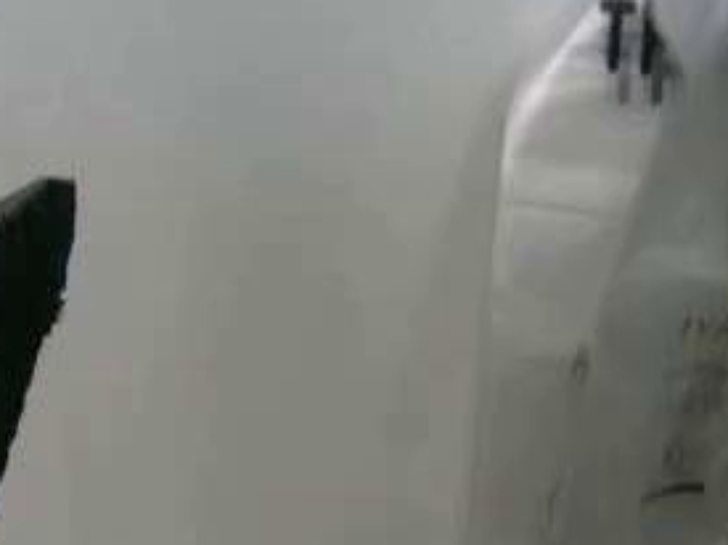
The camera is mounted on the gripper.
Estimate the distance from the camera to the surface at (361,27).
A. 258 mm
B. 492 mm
B

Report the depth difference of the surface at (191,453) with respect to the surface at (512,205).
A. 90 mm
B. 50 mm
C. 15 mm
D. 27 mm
A

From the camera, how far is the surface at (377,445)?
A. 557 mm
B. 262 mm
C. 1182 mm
A

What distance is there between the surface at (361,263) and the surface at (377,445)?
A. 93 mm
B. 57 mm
A

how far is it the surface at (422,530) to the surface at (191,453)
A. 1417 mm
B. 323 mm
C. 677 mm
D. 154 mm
D

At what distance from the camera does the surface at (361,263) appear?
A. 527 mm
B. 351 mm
A

